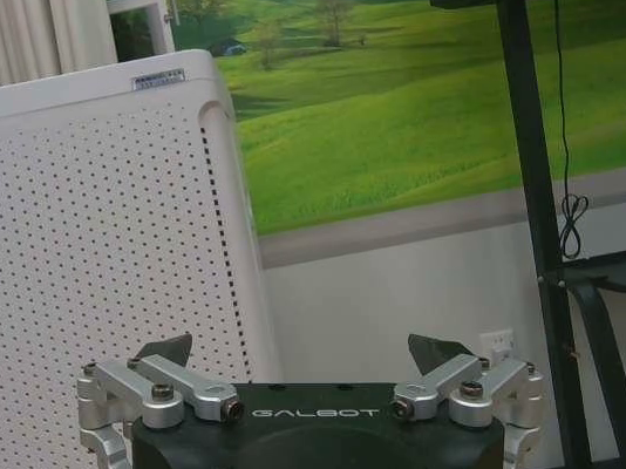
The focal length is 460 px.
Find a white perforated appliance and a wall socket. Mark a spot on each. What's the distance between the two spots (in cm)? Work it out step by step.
White perforated appliance: pixel (76, 231), depth ~ 62.2 cm
Wall socket: pixel (498, 345), depth ~ 112.3 cm
Difference across the image ~ 85.7 cm
Depth difference = 112.3 - 62.2 = 50.1 cm
Total distance = sqrt(difference across the image**2 + depth difference**2) = sqrt(85.7**2 + 50.1**2) = 99.3 cm
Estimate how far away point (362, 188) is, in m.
1.122
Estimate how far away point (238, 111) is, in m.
1.116
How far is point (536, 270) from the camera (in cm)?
100.9
